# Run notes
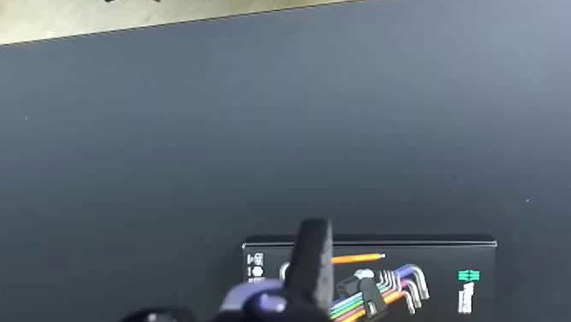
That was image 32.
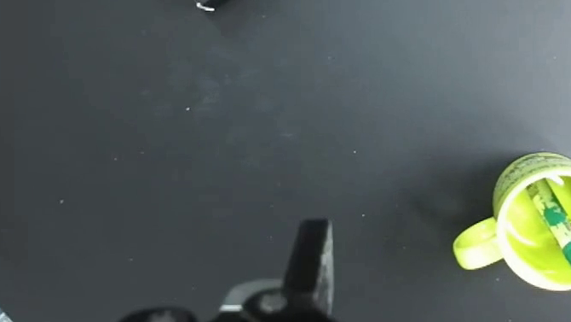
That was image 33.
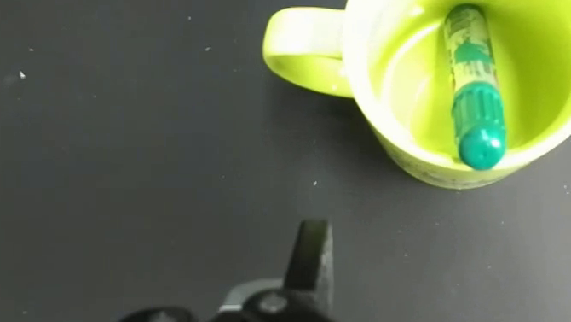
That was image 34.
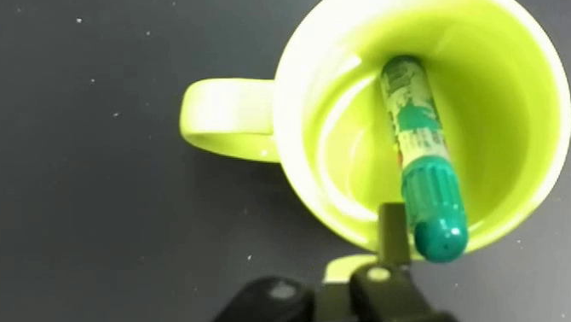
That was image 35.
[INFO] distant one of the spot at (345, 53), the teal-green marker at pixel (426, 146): the spot at (345, 53)
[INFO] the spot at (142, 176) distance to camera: 28.3 cm
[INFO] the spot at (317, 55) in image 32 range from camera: 60.4 cm
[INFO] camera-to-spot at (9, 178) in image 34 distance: 33.4 cm
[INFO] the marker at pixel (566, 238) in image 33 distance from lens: 41.6 cm
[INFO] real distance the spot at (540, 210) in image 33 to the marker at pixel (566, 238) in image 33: 3.4 cm
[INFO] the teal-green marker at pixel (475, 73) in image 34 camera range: 20.7 cm
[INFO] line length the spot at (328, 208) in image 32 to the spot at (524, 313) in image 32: 23.1 cm
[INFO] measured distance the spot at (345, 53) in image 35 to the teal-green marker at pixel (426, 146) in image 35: 5.8 cm
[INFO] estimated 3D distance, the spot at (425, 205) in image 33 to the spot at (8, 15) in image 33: 40.5 cm
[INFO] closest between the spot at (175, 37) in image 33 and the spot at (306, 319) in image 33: the spot at (306, 319) in image 33
